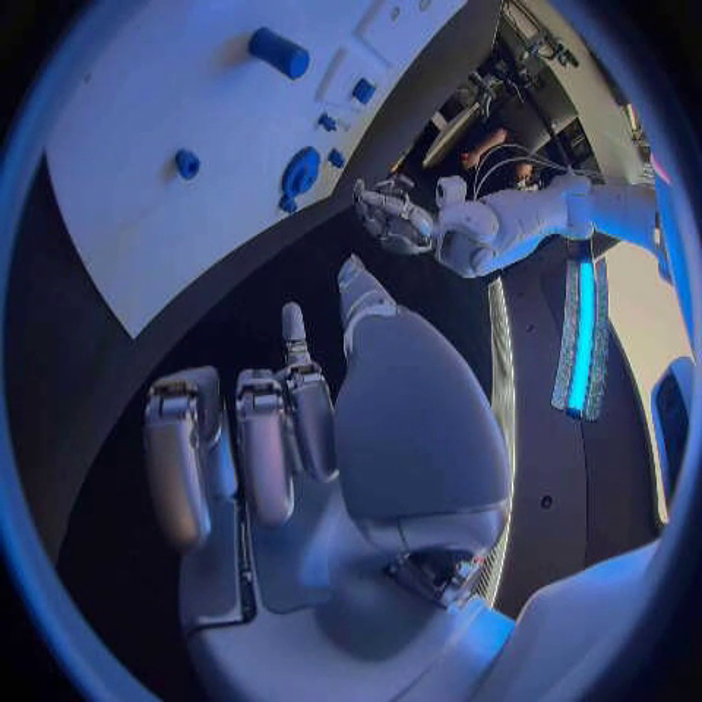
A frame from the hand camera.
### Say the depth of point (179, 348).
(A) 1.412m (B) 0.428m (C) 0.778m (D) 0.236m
D

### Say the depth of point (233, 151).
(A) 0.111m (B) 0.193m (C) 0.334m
A

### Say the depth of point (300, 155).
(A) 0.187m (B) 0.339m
A

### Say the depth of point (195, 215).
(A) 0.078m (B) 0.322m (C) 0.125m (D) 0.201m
C

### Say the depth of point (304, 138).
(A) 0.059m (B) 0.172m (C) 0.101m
B

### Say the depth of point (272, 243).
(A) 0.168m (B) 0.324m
B

